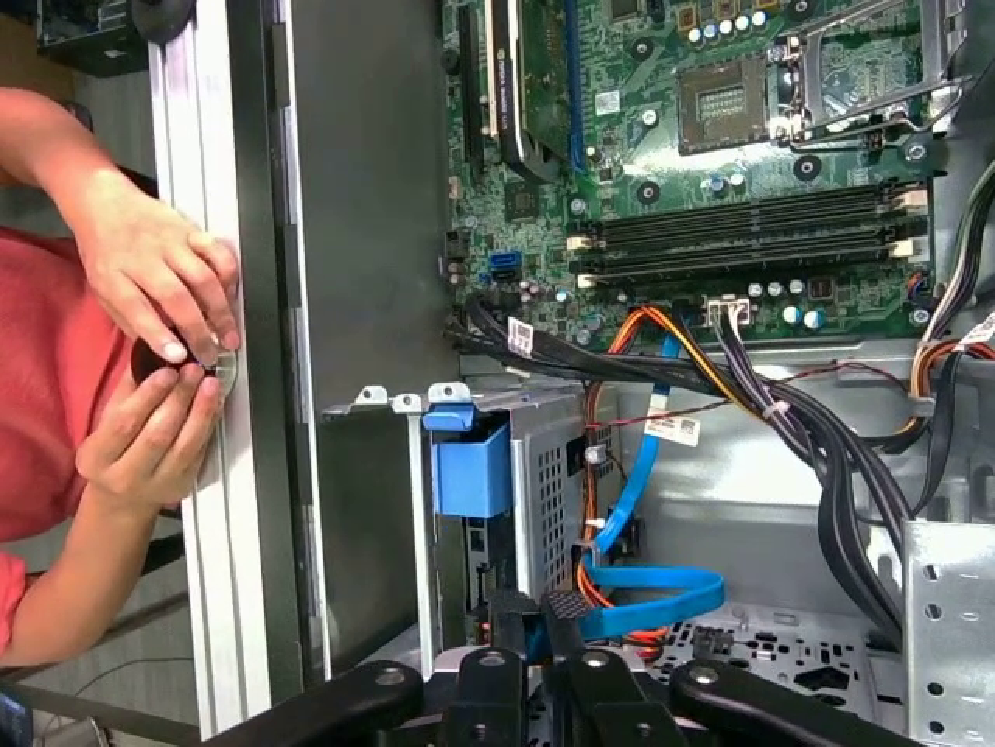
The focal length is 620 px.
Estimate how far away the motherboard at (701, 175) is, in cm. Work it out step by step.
Physical span ≈ 24.7 cm
Edge pixels: (450, 175), (933, 175)
Apparent span = 933 - 450 = 483 px
Distance from the camera = focal length * physical span / apparent span = 620 * 24.7 / 483 = 31.7 cm
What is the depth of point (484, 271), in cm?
36.9
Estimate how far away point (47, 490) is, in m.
0.668
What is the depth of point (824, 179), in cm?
28.8
